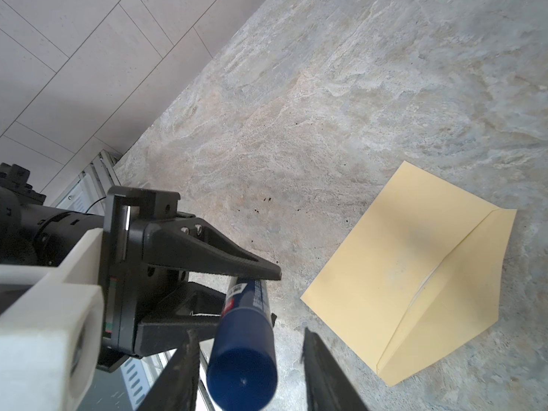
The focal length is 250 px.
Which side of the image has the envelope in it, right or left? right
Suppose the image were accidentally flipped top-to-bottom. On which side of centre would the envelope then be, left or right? right
